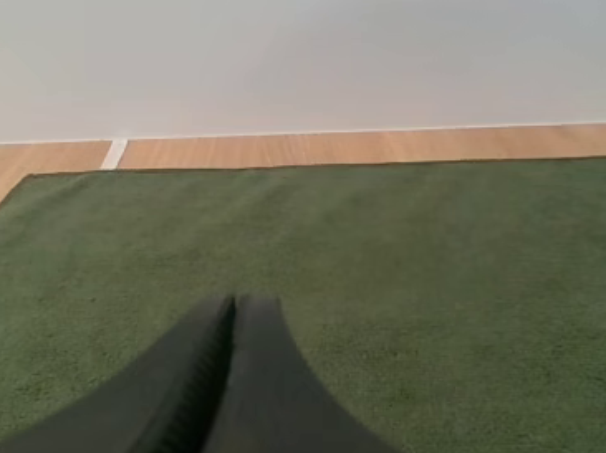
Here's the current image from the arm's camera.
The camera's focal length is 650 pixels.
**Question:** Find the distance between the spot at column 529, row 189 and the spot at column 81, row 65. In metres, please. Leave out the unit.
**Answer:** 0.324

**Question:** Find the distance between the spot at column 355, row 113 and the spot at column 95, row 242. In metres, please. Leave out the unit.
**Answer:** 0.213

**Question:** Find the distance between the spot at column 360, row 73 and the spot at column 269, row 15. In metres, please. Leave out the unit.
**Answer:** 0.079

